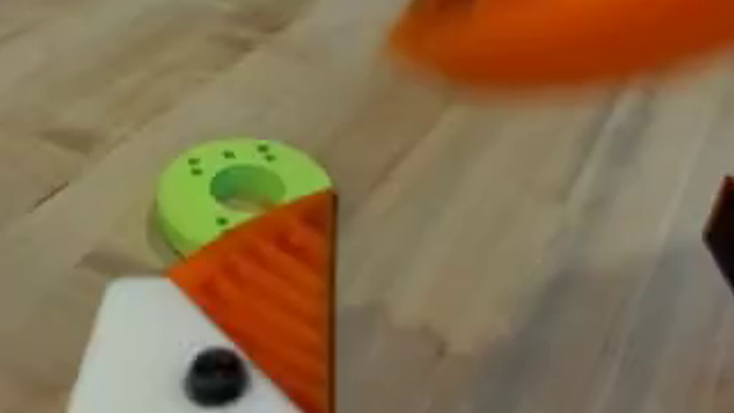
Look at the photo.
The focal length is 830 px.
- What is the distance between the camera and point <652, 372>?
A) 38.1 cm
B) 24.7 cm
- A)
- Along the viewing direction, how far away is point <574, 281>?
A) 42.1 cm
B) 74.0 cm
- A)
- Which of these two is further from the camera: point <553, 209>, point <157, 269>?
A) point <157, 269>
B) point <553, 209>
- B)
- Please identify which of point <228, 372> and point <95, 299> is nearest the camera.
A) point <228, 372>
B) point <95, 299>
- A)
